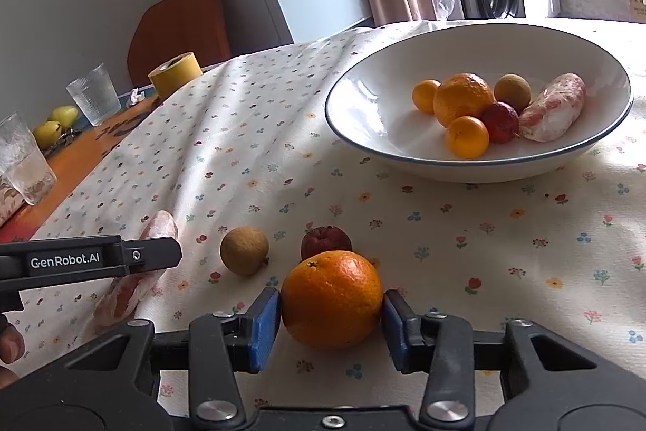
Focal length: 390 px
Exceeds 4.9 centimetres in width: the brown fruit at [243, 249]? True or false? false
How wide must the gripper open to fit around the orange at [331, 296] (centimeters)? about 3 centimetres
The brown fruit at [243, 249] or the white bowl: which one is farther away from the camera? the white bowl
